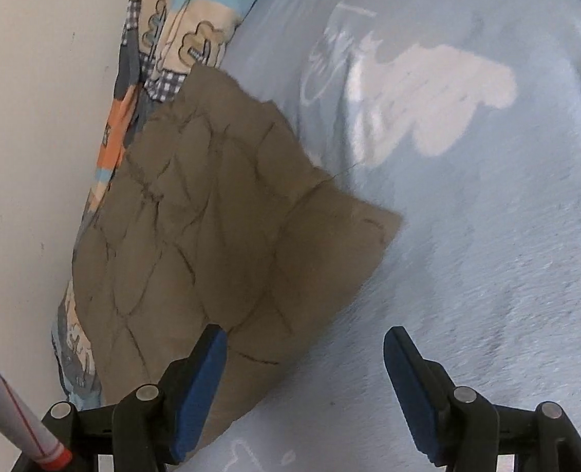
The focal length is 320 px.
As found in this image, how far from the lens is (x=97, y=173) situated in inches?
24.81

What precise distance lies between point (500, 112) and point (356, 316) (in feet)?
0.52

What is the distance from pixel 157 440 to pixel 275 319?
0.11 meters

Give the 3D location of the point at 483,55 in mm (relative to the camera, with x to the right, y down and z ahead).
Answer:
(124, -120, 153)

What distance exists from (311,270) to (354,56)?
0.633 ft

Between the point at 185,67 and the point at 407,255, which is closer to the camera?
the point at 407,255

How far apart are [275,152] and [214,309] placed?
0.339 ft

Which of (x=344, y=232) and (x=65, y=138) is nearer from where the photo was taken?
(x=344, y=232)

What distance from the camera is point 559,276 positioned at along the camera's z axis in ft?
0.35

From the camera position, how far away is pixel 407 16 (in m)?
0.20

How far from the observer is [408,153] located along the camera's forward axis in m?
0.18

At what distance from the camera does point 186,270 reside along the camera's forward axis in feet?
0.70

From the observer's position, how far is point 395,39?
209 millimetres

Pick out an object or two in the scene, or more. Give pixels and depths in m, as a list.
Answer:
- sheet [540, 227]: 0.117 m

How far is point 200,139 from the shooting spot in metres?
0.24

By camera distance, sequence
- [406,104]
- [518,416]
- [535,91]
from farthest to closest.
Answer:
1. [406,104]
2. [535,91]
3. [518,416]

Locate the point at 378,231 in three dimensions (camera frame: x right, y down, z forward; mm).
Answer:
(45, -3, 158)

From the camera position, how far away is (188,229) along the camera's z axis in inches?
8.87
